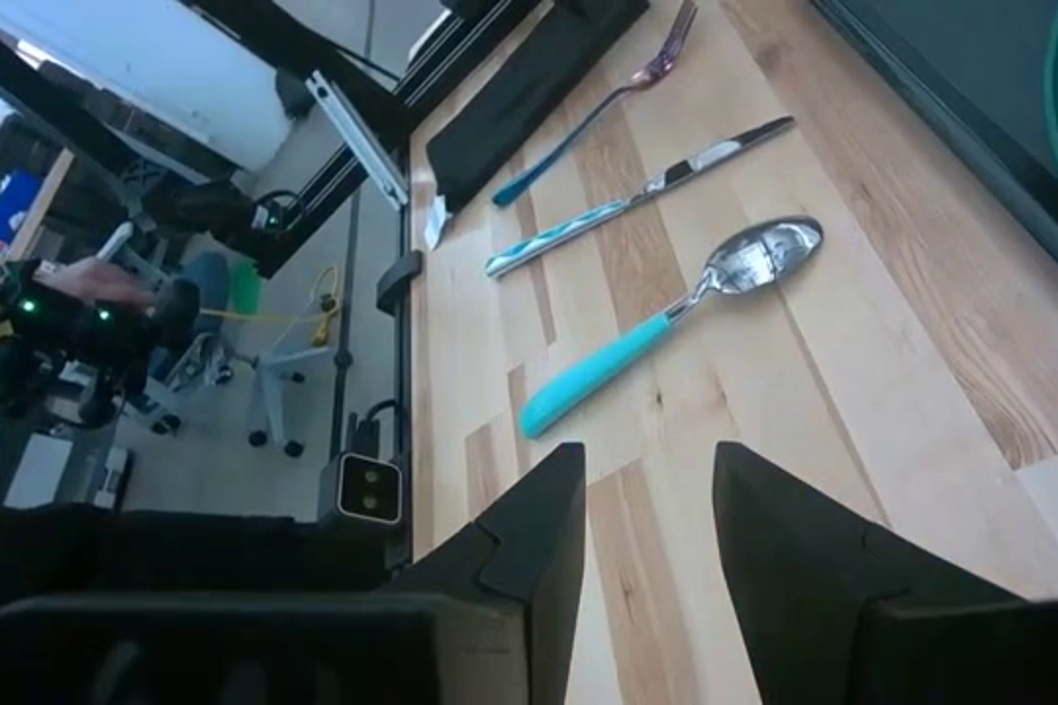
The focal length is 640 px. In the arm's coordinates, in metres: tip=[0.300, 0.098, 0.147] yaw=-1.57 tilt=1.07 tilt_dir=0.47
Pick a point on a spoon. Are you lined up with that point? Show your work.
Spoon: at (629, 349)
Where the gripper would land if lowered straight down: (913, 598)
Offset right in the picture ≈ -0.105 m
Offset up in the picture ≈ 0.132 m
Picture right, in the arm's axes = (cos(yaw), sin(yaw)) = (cos(-1.57), sin(-1.57)) = (0.001, -1.000)
Picture up, in the arm's axes = (-sin(yaw), cos(yaw)) = (1.000, 0.001)
Move = offset right × picture right + offset up × picture up = -0.105 × (0.001, -1.000) + 0.132 × (1.000, 0.001) = (0.132, 0.105) m
Goal = tip + move = (0.300, 0.098) + (0.132, 0.105) = (0.432, 0.203) m
Distance to move = √(0.132² + 0.105²) = 0.169 m
Lined up (within 0.02 m)? 0.169 ≥ 0.02, so no
